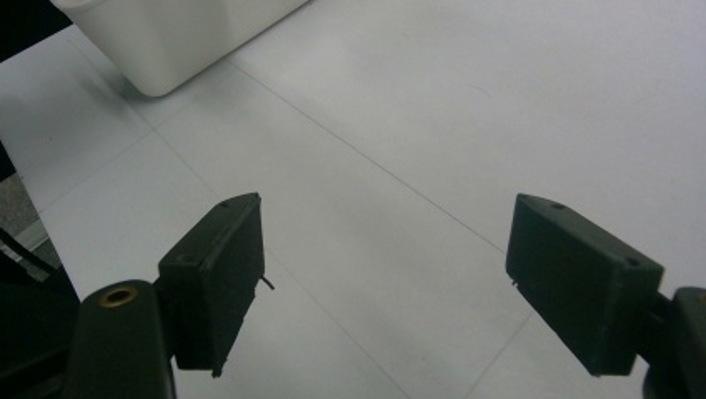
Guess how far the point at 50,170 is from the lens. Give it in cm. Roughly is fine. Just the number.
30
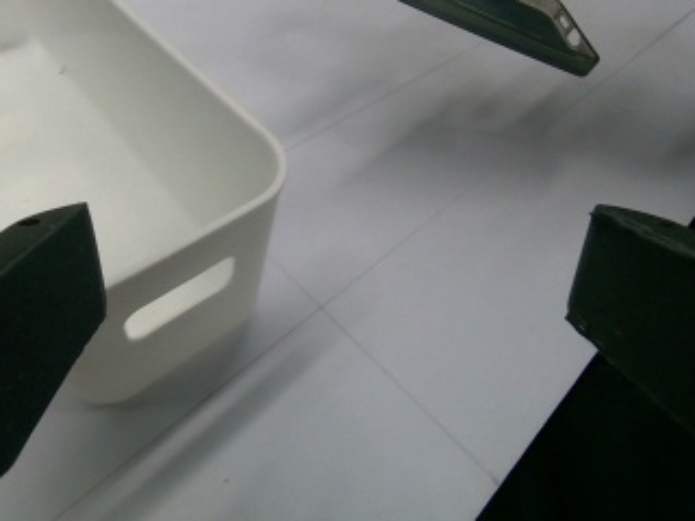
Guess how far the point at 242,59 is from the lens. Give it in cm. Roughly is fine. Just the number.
33
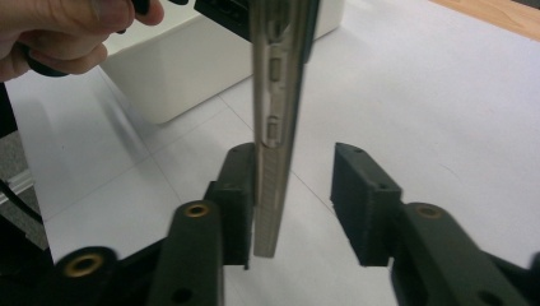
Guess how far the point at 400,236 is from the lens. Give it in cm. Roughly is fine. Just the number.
7
